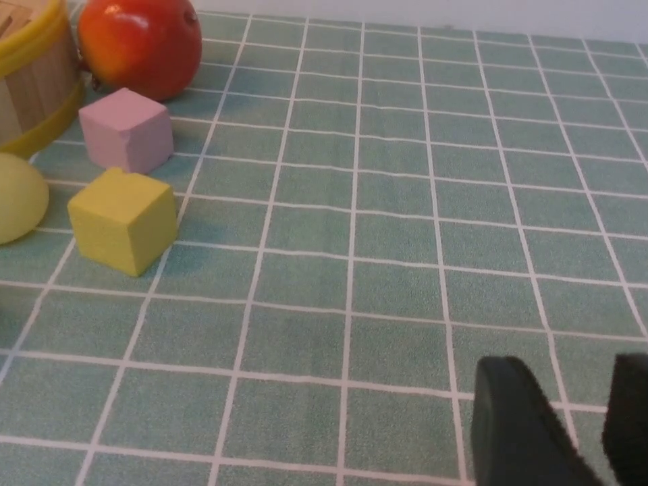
Query: From the camera's point of view, which is nearer: point [88, 435] or point [491, 32]?
Result: point [88, 435]
Query: Tell me how far into the scene point [399, 306] sits, measured from the camera. Roughly is fine.
Result: 30 centimetres
Query: Tell me how far into the scene point [293, 307] sits, measured from the camera. Roughly is fine.
Result: 29 centimetres
